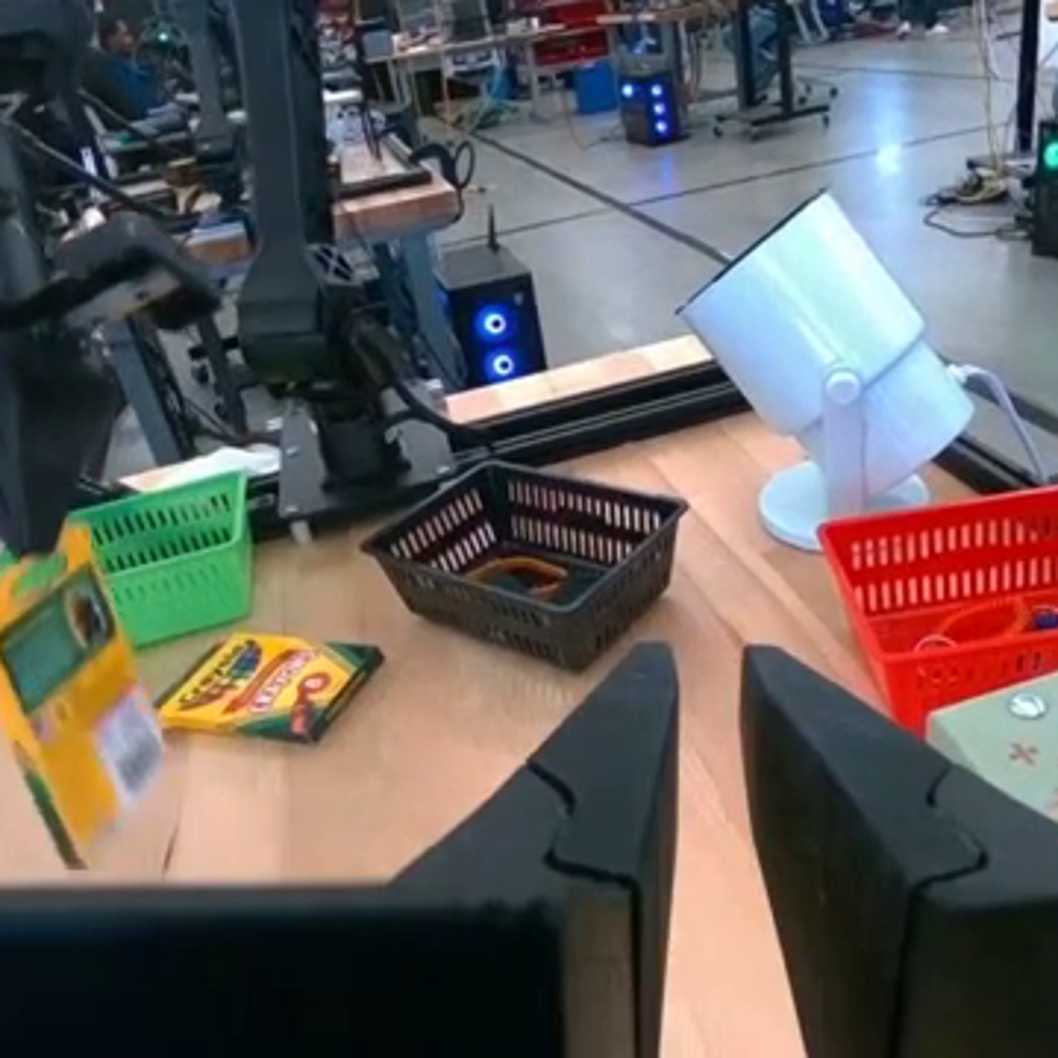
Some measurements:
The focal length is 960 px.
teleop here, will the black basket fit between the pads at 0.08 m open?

No.

